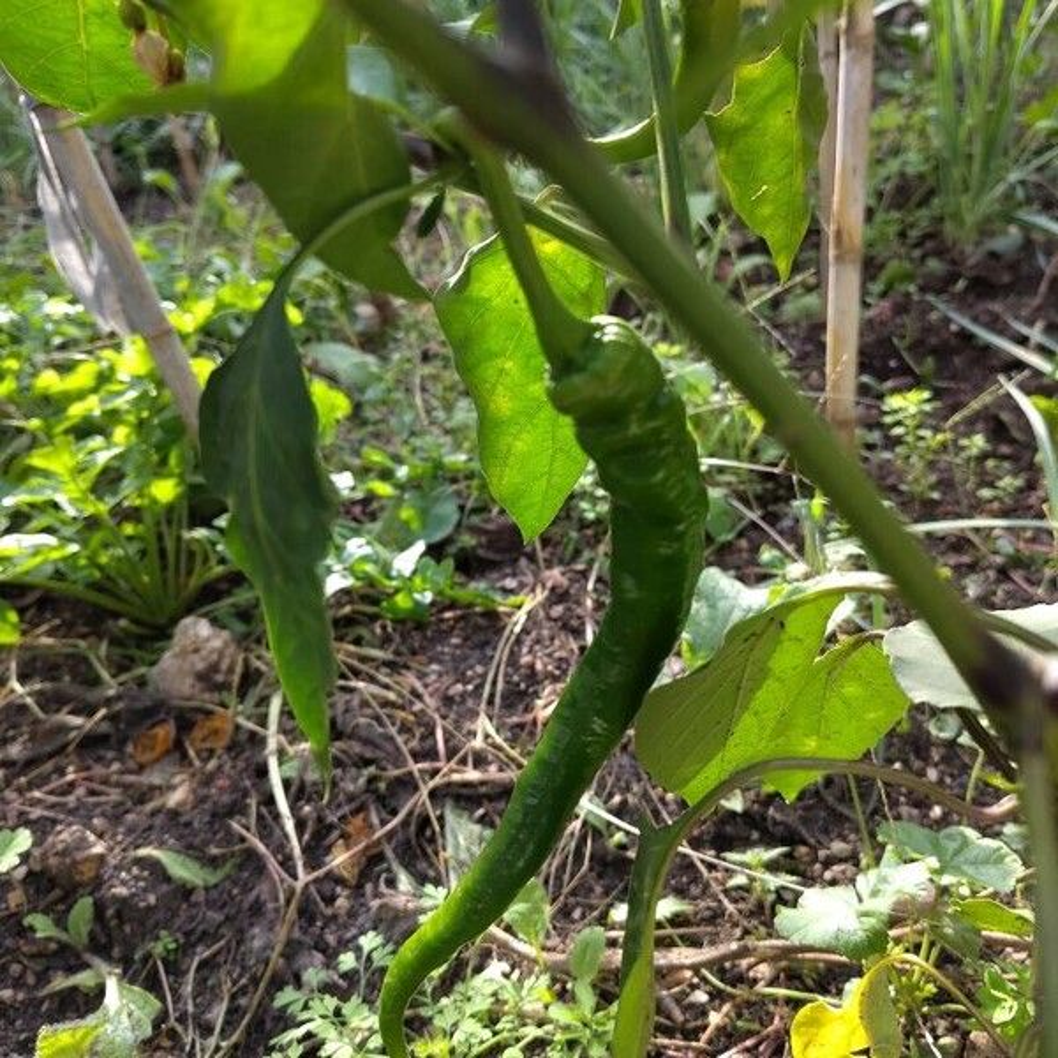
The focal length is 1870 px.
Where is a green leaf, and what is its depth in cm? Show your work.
Position in the image: (275, 503)
Edges: (275, 284), (325, 774)
Span in the image = √((325 - 275)² + (774 - 284)²) = 493 px
Actual span ≈ 10.7 cm
Depth = focal length × actual span / span in the image = 1870 × 10.7 / 493 = 40.6 cm
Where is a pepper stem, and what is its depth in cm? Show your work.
Position in the image: (522, 251)
Edges: (461, 119), (572, 360)
Span in the image = √((572 - 461)² + (360 - 119)²) = 265 px
Actual span ≈ 5.7 cm
Depth = focal length × actual span / span in the image = 1870 × 5.7 / 265 = 40.2 cm
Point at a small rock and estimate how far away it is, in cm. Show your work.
Position in the image: (196, 663)
Edges: (163, 695), (228, 632)
Span in the image = √((228 - 163)² + (695 - 632)²) = 91 px
Actual span ≈ 3.7 cm
Depth = focal length × actual span / span in the image = 1870 × 3.7 / 91 = 76.0 cm
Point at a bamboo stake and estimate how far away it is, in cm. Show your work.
Position in the image: (119, 253)
Edges: (41, 104), (196, 439)
Span in the image = √((196 - 41)² + (439 - 104)²) = 369 px
Actual span ≈ 14.2 cm
Depth = focal length × actual span / span in the image = 1870 × 14.2 / 369 = 72.0 cm
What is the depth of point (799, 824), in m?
0.68
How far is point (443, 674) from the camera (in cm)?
77.0
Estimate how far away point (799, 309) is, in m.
0.96
